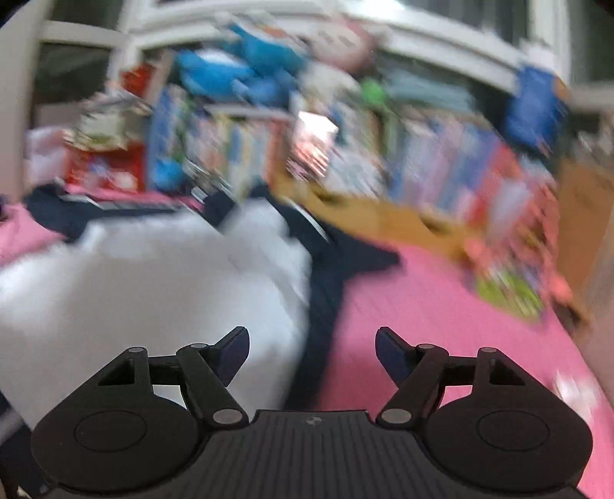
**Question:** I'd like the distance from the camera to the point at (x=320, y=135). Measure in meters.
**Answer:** approximately 0.596m

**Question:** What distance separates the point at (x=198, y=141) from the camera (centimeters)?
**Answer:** approximately 61.7cm

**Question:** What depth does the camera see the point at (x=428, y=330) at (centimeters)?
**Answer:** approximately 34.9cm

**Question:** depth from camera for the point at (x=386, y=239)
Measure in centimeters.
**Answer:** approximately 60.2cm

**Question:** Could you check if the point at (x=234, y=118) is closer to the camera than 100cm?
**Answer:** yes

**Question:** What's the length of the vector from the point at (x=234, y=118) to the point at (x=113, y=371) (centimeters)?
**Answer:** approximately 66.0cm

